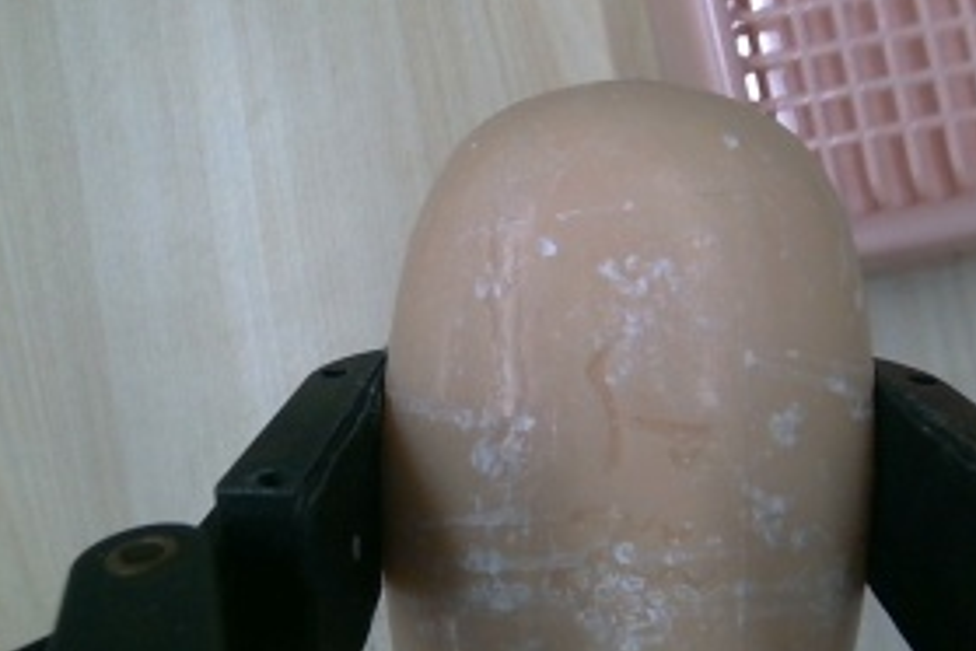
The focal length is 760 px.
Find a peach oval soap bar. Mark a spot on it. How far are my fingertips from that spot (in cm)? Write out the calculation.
Where the fingertips would meet: pixel (601, 390), depth ≈ 11.2 cm
Peach oval soap bar: pixel (627, 435), depth ≈ 7.2 cm
Forward = object depth - fingertip depth = 7.2 - 11.2 = -4.0 cm
Right of the fingertips ≈ -0.1 cm
Down from the fingertips ≈ 0.2 cm
Total distance = √(forward² + right² + down²) = √((-4.0)² + (-0.1)² + 0.2²) = 4.0 cm
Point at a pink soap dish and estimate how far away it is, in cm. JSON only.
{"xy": [946, 47], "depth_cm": 15.8}
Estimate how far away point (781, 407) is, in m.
0.076
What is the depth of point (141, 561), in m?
0.064
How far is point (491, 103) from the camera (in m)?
0.177
